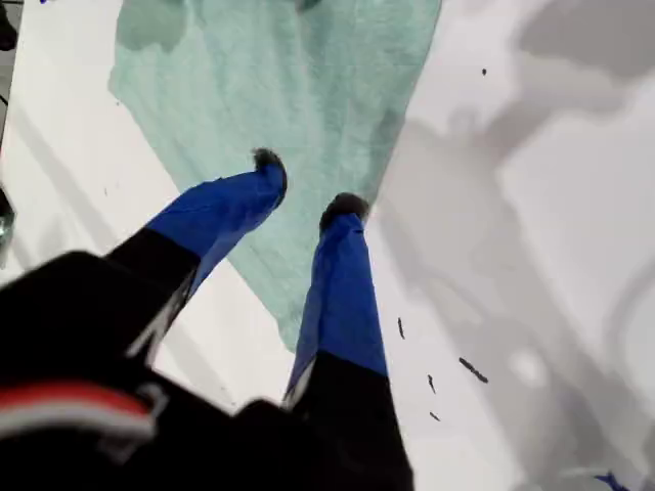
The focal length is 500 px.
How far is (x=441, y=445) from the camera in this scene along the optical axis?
269 mm

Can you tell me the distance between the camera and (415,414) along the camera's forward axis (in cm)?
27.4

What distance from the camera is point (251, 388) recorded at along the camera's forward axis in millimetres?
342
